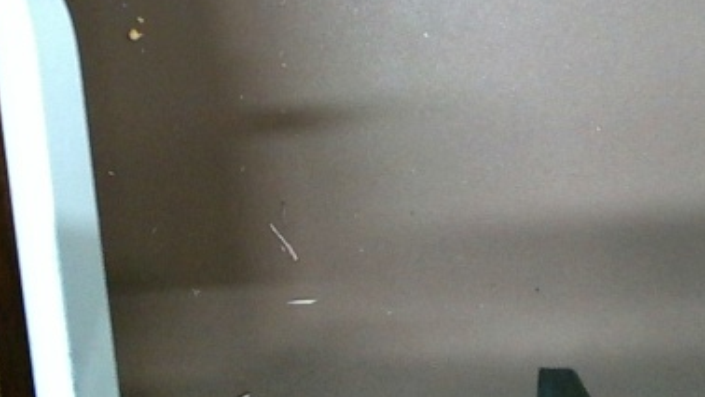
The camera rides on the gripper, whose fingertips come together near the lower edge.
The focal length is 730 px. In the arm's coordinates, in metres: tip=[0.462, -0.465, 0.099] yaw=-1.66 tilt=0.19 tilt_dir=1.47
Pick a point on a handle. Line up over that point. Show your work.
Handle: at (36, 56)
Where the gripper would land: (399, 253)
Error right in the picture ≈ -0.034 m
Error up in the picture ≈ 0.075 m
Picture right, in the arm's axes = (cos(yaw), sin(yaw)) = (cos(-1.66), sin(-1.66)) = (-0.089, -0.996)
Picture up, in the arm's axes = (-sin(yaw), cos(yaw)) = (0.996, -0.089)
Move = error right × picture right + error up × picture up = -0.034 × (-0.089, -0.996) + 0.075 × (0.996, -0.089) = (0.078, 0.027) m
Goal = tip + move = (0.462, -0.465) + (0.078, 0.027) = (0.540, -0.438) m
Distance to move = √(0.078² + 0.027²) = 0.083 m
Already lined up (within 0.02 m)? 0.083 ≥ 0.02, so no
